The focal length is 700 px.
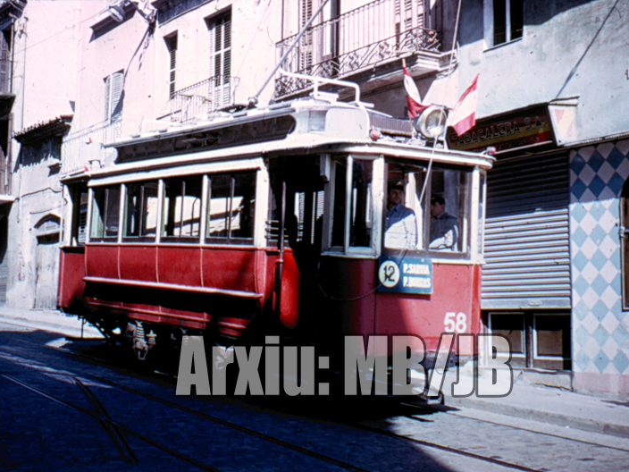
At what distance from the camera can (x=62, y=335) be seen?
52.9ft

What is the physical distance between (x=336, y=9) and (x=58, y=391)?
10.5 meters

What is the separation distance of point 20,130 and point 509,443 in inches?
1040

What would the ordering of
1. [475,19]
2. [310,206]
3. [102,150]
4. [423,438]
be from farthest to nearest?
[102,150]
[475,19]
[310,206]
[423,438]

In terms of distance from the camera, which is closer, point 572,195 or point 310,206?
point 310,206

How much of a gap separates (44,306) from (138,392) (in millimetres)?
18314

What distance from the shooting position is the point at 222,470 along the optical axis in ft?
17.3

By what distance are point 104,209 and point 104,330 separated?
2.14 m

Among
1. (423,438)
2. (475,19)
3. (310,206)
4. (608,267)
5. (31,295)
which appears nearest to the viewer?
(423,438)

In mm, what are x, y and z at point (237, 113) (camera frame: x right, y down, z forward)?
(-1049, -1669, 9571)

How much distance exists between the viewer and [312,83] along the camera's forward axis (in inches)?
596

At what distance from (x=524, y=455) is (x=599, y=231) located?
490 cm

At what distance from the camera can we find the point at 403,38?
12.9 m

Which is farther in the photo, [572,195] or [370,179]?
[572,195]

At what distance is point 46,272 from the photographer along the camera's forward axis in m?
25.6

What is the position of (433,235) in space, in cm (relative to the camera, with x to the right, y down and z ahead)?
(131, 0, 774)

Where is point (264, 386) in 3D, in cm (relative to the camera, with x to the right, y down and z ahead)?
(-66, 197, 922)

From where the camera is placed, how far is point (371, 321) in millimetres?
7261

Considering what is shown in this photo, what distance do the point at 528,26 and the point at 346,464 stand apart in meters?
8.11

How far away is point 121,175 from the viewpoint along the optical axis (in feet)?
36.1

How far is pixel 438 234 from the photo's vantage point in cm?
778

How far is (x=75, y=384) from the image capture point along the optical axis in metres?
8.89

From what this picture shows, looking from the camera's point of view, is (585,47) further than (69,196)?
No
